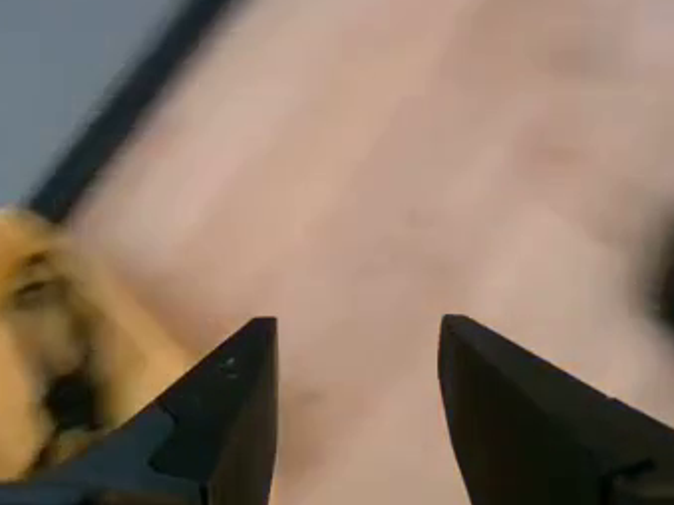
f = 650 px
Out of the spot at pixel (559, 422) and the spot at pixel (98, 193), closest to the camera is the spot at pixel (559, 422).
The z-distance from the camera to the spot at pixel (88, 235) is 375 mm.
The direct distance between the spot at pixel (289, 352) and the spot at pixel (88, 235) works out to 139 mm.
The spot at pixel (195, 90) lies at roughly 375 mm from the camera.
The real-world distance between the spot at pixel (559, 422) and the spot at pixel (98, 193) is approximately 353 mm.
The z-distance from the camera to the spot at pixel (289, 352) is 356 mm.
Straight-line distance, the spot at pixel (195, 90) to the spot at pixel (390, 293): 164 mm.
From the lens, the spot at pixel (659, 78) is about 346 mm away.
